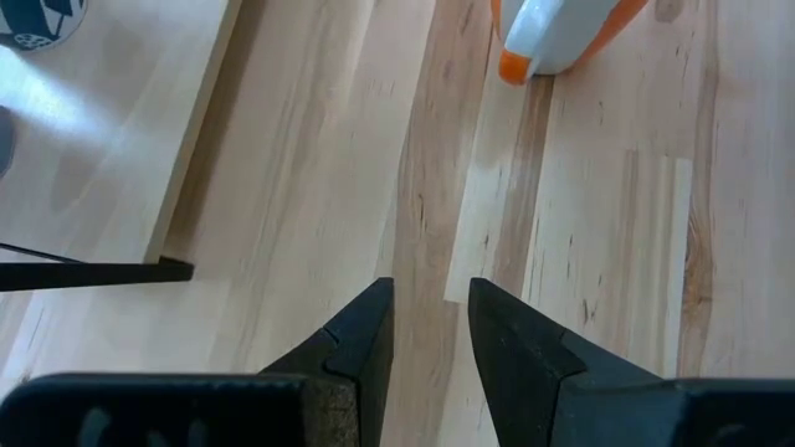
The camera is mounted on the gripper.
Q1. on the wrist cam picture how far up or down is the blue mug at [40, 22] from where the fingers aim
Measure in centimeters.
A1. Roughly 8.9 centimetres up.

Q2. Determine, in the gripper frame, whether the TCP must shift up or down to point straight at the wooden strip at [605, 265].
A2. For pointing at the wooden strip at [605, 265], the required vertical shift in the tool frame is down.

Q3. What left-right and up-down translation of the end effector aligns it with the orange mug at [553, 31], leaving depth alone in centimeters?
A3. It needs 5.9 centimetres to the right and 7.7 centimetres up.

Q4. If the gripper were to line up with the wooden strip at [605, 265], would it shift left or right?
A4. Right, judging by the image.

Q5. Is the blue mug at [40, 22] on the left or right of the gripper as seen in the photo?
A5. That's left.

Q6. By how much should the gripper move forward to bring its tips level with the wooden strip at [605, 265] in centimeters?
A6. Around 11.5 centimetres forward.

